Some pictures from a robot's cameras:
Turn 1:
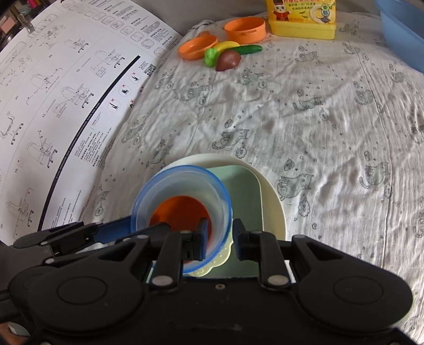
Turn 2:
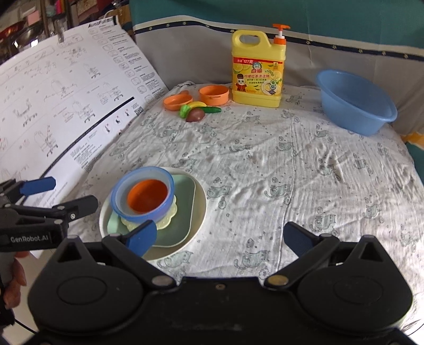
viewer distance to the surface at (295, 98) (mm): 563
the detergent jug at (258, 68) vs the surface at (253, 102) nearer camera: detergent jug at (258, 68)
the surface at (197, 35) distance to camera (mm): 591
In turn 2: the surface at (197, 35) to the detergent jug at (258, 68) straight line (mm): 319
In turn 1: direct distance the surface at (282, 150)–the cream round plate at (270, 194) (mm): 65
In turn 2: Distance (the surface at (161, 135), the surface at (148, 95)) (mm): 309
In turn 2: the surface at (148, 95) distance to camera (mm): 679
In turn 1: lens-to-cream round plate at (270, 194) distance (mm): 191
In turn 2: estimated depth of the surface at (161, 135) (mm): 479
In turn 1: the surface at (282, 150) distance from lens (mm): 228
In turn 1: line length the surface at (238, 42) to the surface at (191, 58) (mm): 108
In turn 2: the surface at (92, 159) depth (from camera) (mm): 457
